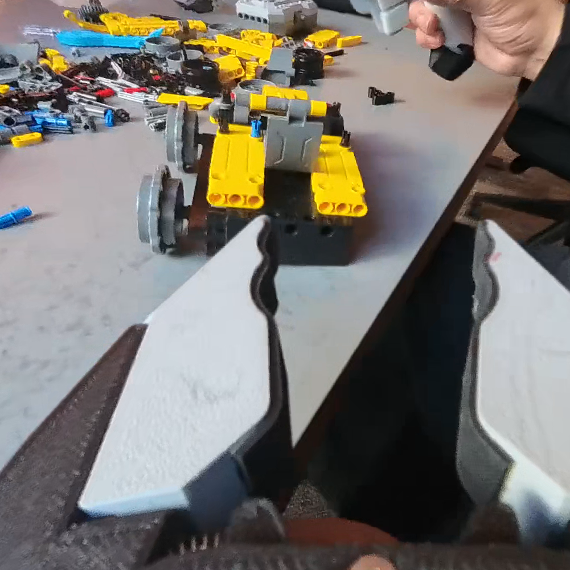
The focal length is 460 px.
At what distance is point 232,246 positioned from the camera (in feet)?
0.39

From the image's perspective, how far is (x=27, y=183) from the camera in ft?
0.92

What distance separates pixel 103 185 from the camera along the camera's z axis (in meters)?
0.28

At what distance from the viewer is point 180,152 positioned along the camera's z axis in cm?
26.9

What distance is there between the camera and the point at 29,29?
492mm

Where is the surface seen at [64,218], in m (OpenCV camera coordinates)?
(-0.105, -0.035, 0.256)

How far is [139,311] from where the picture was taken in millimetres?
205

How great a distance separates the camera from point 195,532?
0.231 feet

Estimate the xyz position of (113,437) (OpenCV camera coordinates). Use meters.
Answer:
(-0.024, 0.023, 0.077)

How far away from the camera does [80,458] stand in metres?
0.07

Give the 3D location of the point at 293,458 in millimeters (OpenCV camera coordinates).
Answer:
(5, 56, 156)

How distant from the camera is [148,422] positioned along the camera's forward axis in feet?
0.26
